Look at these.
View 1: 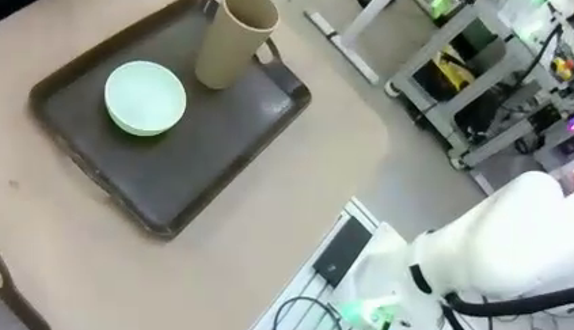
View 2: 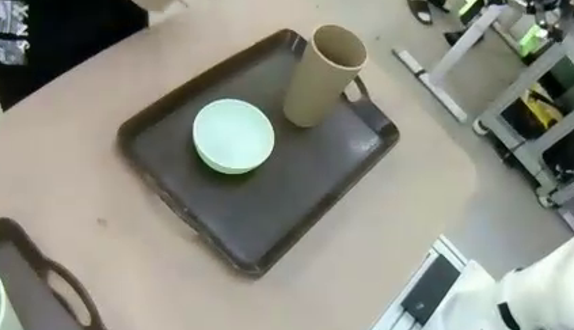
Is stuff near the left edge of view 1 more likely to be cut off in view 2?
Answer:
No.
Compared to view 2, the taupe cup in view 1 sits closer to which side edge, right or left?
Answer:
Left.
